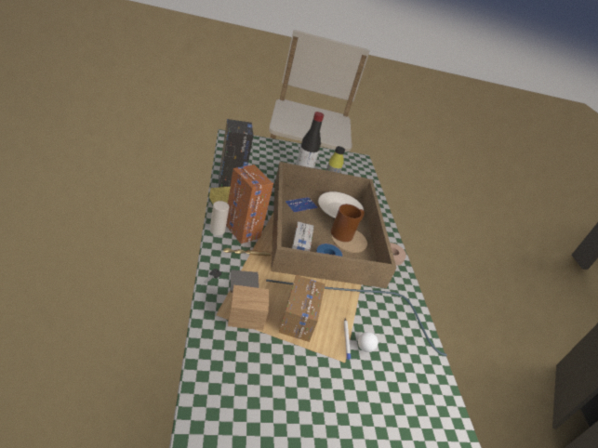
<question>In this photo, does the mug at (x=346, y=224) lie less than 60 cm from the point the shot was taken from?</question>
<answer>no</answer>
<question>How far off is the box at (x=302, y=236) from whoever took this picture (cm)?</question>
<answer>about 116 cm</answer>
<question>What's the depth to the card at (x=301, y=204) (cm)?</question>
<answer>about 133 cm</answer>
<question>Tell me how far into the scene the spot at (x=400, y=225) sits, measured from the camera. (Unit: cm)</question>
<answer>about 266 cm</answer>
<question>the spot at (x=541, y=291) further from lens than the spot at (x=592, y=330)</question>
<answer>yes</answer>
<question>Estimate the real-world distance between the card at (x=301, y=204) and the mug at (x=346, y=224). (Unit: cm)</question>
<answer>about 19 cm</answer>
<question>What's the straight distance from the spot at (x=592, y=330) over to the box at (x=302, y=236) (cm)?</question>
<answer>about 149 cm</answer>
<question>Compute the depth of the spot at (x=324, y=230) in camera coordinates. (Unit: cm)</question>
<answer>about 126 cm</answer>
